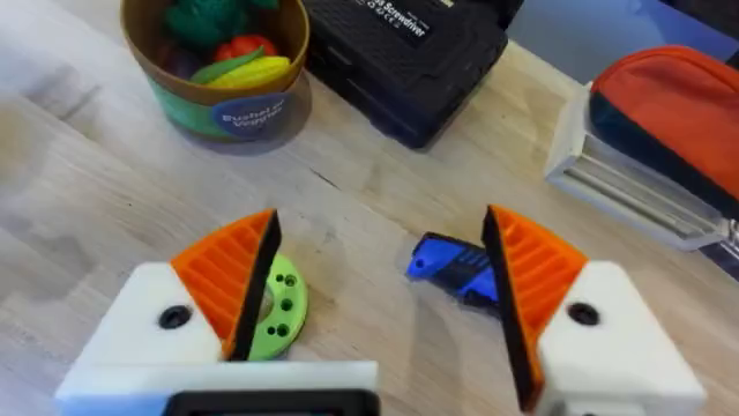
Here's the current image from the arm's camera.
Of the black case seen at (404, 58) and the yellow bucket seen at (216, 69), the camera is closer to the yellow bucket.
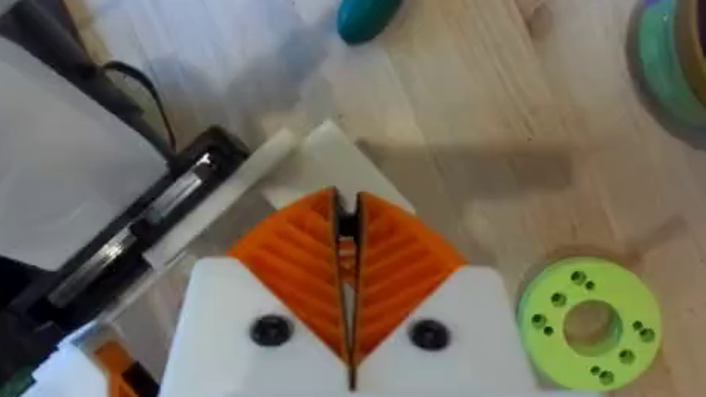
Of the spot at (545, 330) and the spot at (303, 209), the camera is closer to the spot at (303, 209).
